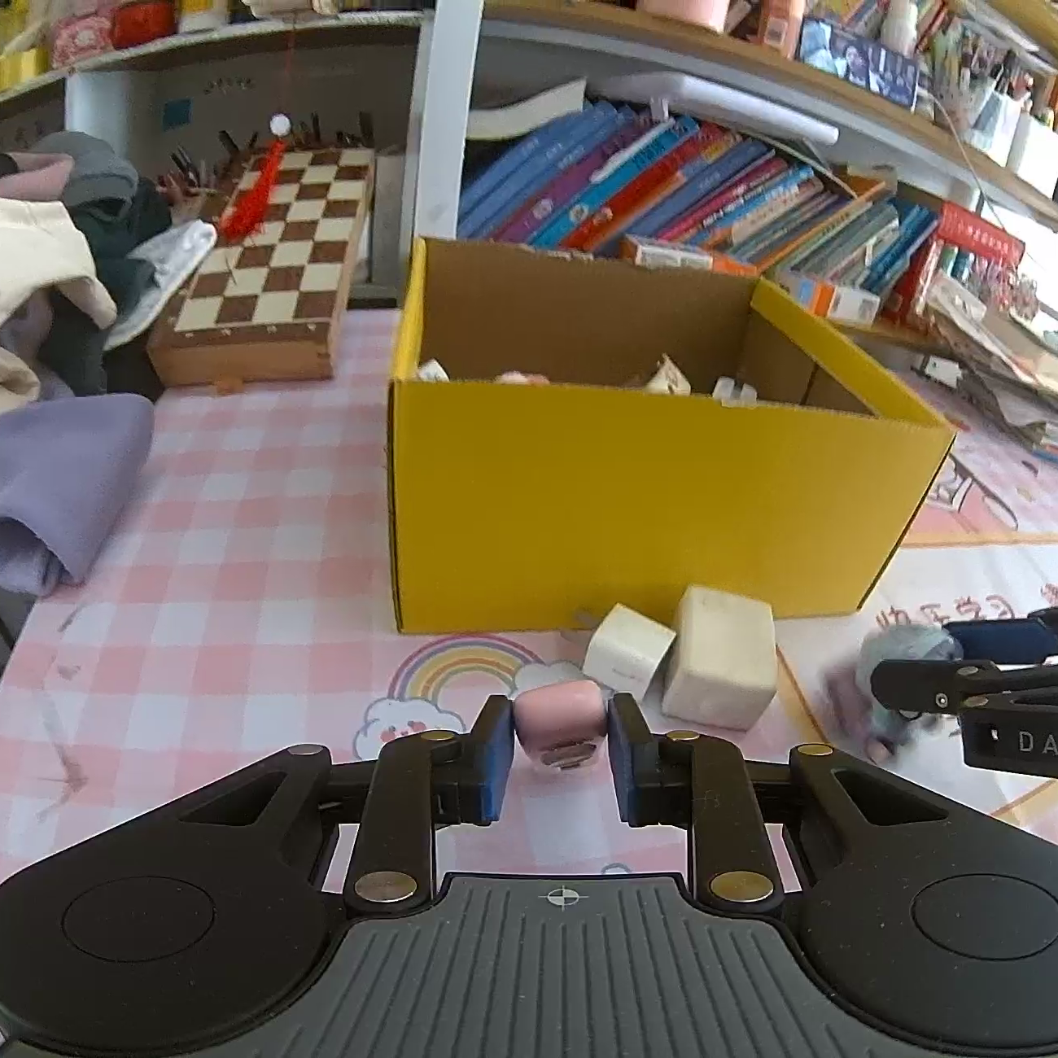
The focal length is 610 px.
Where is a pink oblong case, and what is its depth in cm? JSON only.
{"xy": [558, 723], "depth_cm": 13.9}
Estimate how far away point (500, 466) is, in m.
0.202
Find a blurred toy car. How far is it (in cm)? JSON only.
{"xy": [913, 642], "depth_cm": 20.3}
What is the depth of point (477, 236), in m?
0.580
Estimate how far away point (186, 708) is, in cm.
20.4
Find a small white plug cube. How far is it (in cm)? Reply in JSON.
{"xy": [630, 652], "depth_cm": 23.3}
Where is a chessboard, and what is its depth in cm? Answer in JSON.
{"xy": [272, 269], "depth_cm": 38.9}
